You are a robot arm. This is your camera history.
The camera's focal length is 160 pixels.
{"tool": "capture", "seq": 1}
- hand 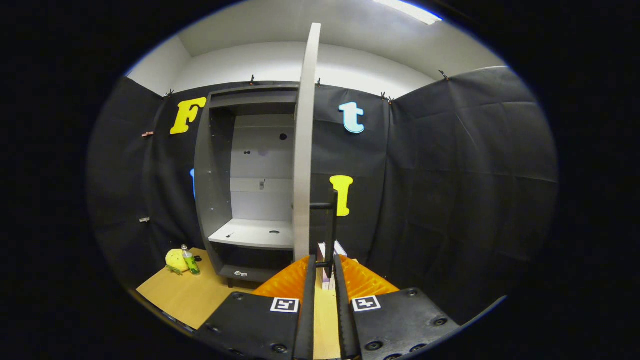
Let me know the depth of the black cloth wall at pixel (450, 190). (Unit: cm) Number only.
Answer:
65.5
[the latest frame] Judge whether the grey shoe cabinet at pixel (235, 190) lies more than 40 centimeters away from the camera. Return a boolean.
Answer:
True
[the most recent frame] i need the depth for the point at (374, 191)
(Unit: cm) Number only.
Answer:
113.9
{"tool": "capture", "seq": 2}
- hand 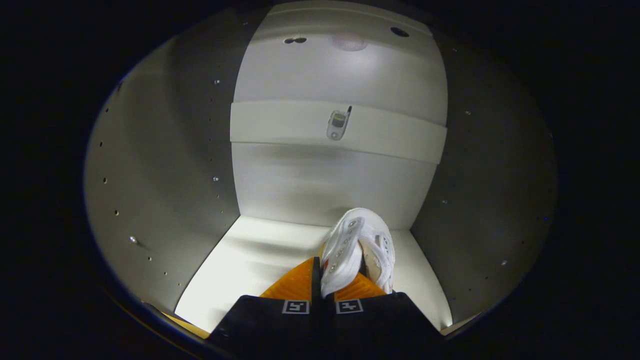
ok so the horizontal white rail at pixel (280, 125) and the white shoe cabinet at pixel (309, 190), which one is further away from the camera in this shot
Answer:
white shoe cabinet
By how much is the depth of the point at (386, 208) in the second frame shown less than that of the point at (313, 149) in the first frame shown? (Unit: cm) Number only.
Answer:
73.4
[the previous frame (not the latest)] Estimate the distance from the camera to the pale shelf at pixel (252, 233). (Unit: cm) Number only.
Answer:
59.2
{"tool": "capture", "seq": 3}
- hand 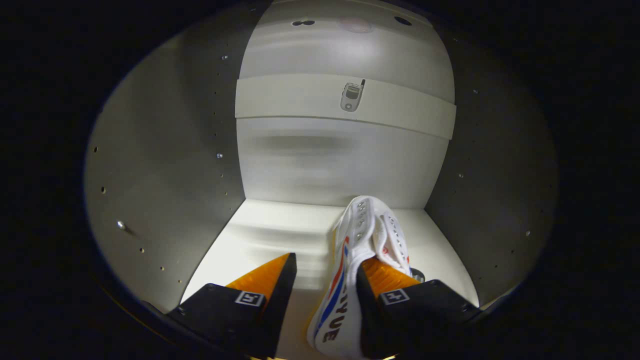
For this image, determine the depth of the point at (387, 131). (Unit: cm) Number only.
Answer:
21.1
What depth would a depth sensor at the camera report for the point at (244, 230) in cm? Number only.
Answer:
20.6
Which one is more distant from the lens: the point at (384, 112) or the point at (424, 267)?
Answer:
point at (384, 112)
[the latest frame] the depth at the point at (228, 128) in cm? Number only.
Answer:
19.5
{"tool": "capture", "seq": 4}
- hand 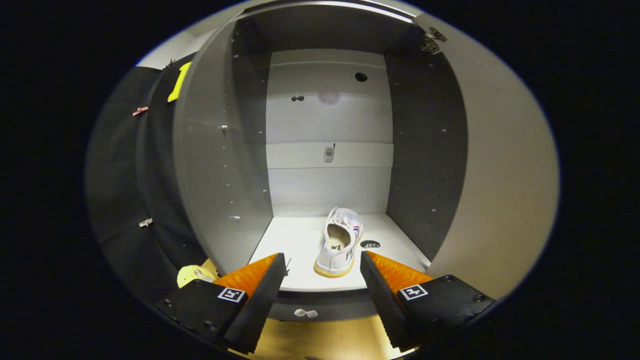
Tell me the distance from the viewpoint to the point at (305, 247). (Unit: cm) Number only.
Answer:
32.3
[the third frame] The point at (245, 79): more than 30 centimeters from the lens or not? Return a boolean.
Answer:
False
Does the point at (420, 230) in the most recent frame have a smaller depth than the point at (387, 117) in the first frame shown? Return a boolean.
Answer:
True
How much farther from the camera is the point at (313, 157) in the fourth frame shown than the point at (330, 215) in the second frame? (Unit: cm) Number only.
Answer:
14.8
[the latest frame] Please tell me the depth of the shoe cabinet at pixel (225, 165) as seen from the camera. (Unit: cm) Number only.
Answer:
21.5
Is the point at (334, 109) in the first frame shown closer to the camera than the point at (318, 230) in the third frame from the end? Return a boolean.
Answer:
False
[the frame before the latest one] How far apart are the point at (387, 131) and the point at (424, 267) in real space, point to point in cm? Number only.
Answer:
21.9
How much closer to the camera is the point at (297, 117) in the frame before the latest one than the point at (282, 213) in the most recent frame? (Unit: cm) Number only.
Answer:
26.8
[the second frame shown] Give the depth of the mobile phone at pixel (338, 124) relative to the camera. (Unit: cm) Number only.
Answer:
21.5
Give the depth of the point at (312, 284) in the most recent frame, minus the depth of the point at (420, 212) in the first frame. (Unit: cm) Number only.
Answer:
-63.2
